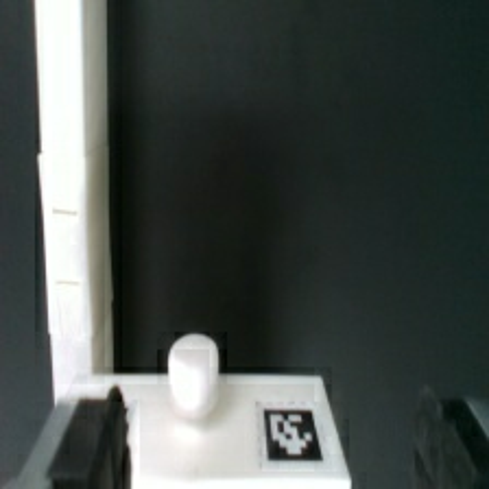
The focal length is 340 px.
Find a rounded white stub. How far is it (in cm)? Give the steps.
Location: (195, 359)
Opposite edges: (169, 376), (217, 376)
Size in pixels = 217 - 169 = 48 px
Physical size ≈ 1.7 cm
Distance from the camera = focal length · physical size / size in pixels = 340 · 1.7 / 48 = 12.0 cm
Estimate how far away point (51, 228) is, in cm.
16.3
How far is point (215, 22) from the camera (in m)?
0.180
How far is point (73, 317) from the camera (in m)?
0.171
